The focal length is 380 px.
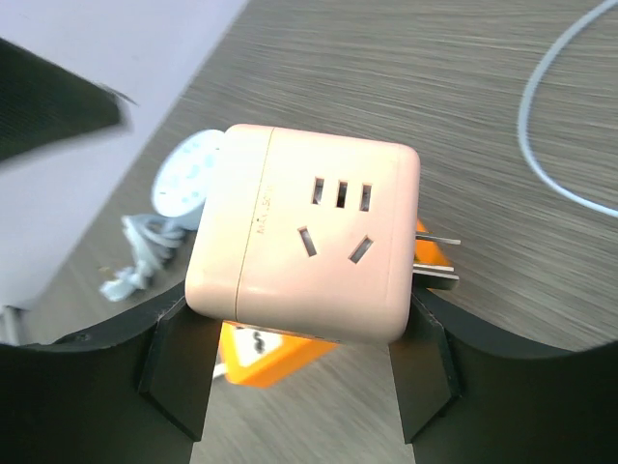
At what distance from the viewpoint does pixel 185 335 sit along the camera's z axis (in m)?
0.10

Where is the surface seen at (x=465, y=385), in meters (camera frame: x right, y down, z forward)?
(0.029, 0.029, 0.070)

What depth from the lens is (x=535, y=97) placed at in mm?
245

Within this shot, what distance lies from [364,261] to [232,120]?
368 mm

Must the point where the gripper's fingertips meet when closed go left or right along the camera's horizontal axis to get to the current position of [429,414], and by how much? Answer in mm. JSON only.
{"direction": "right", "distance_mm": 31}

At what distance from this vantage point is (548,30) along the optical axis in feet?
0.85

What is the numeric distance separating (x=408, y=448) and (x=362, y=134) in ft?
0.74

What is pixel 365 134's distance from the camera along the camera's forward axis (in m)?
0.31

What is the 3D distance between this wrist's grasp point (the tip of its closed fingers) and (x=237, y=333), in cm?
12.9

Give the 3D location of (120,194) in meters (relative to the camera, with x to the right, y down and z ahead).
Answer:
(-0.248, -0.048, 0.490)

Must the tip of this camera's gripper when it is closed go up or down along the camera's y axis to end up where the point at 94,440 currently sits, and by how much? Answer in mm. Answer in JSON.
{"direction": "down", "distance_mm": 18}

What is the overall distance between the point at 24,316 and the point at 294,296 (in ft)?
1.96

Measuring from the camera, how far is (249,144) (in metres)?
0.10

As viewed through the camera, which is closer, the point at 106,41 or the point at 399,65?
the point at 399,65

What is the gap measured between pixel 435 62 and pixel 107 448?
32.2 centimetres

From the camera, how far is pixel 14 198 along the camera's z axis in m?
0.47

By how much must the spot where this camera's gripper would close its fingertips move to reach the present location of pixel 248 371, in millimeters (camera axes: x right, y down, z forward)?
(-37, 71, 91)

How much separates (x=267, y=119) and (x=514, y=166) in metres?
0.24

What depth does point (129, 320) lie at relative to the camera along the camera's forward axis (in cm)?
8.9

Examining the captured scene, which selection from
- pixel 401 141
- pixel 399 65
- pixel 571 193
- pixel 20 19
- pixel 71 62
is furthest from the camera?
pixel 71 62

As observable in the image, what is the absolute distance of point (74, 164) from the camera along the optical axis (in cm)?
49.9

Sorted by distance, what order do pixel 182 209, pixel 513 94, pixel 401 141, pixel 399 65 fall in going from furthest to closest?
pixel 182 209 > pixel 399 65 > pixel 401 141 > pixel 513 94

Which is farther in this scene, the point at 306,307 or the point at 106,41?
the point at 106,41

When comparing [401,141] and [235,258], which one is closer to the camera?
[235,258]

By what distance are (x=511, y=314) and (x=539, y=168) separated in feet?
0.29

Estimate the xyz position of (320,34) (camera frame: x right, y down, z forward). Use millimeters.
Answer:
(10, -210, 401)

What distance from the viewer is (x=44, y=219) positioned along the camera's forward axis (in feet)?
1.66
